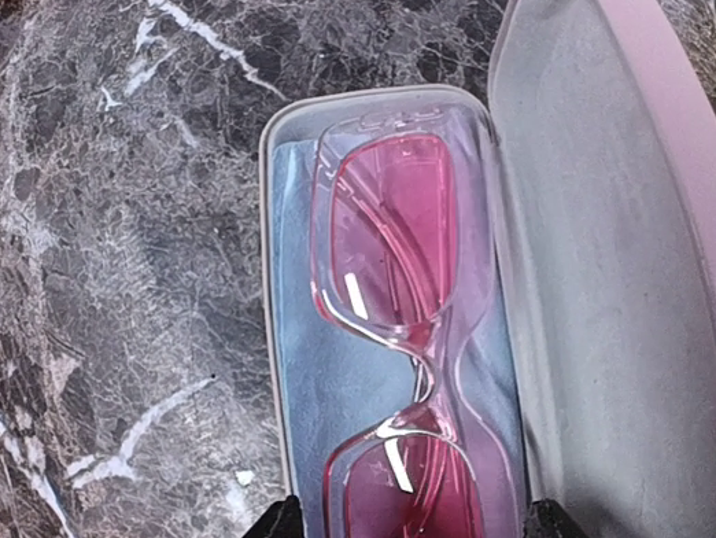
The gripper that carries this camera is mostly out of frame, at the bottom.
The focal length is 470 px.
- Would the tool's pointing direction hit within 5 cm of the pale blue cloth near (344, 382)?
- Yes.
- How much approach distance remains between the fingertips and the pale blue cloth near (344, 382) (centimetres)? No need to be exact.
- 4 cm.
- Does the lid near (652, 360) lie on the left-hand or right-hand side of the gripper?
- Right.
